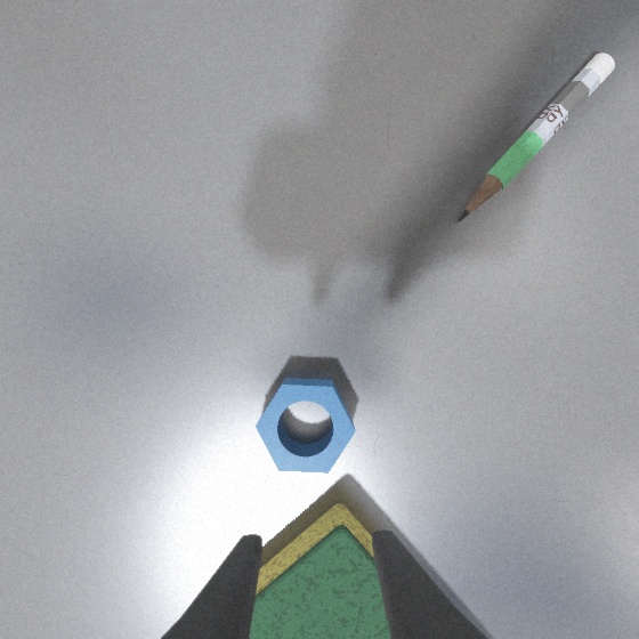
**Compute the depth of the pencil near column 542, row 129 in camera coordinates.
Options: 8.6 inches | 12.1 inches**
8.6 inches

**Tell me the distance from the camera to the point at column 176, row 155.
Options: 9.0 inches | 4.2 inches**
9.0 inches

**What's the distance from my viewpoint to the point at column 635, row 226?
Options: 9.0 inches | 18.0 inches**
9.0 inches

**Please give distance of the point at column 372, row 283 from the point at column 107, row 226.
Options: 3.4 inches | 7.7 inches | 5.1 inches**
5.1 inches

